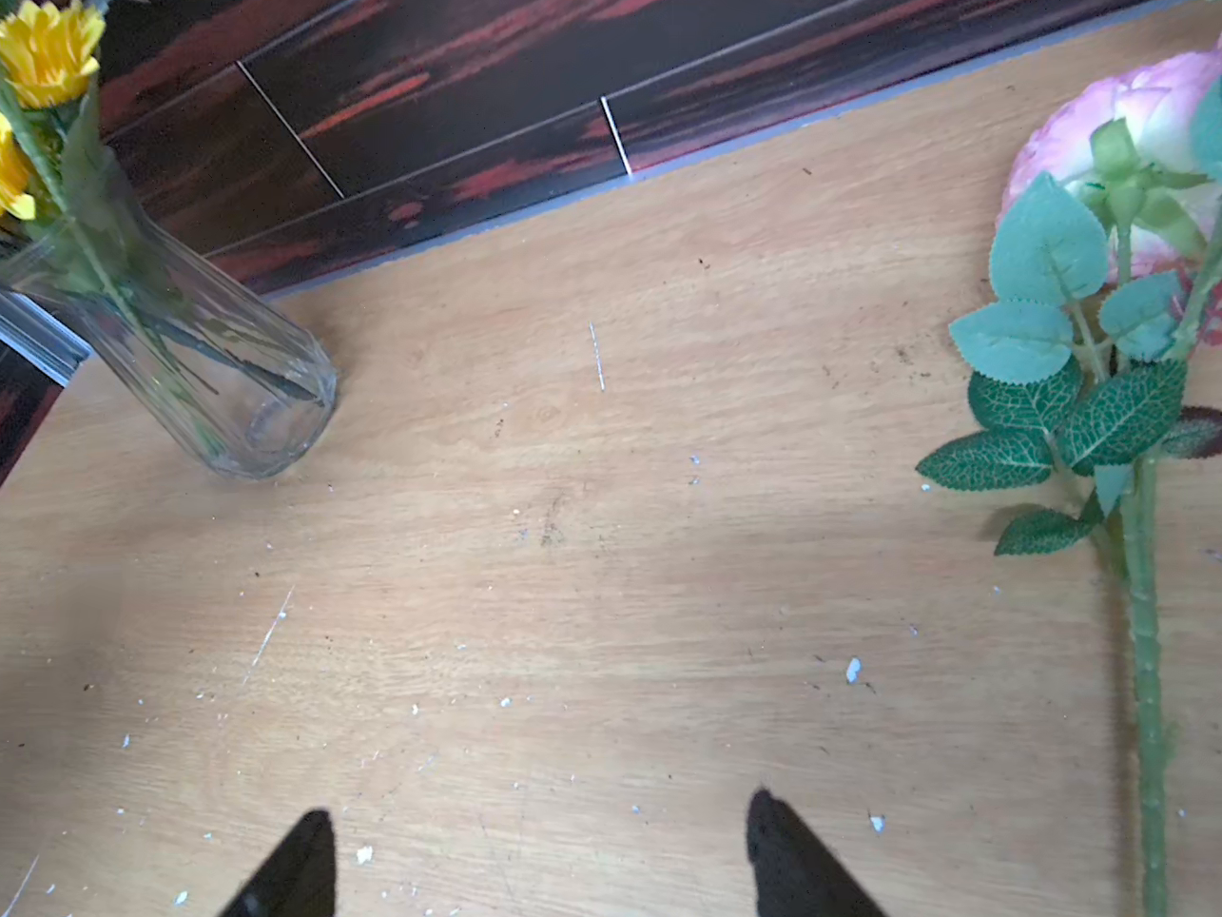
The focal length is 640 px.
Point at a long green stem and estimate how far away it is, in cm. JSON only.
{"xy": [1140, 501], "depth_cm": 20.6}
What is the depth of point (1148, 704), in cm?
18.4
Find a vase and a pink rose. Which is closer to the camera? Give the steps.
Vase: pixel (227, 371), depth ≈ 38.8 cm
Pink rose: pixel (1154, 97), depth ≈ 22.8 cm
Compare the depths: 22.8 < 38.8
Answer: pink rose
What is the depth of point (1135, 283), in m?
0.223
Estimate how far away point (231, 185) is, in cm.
51.9
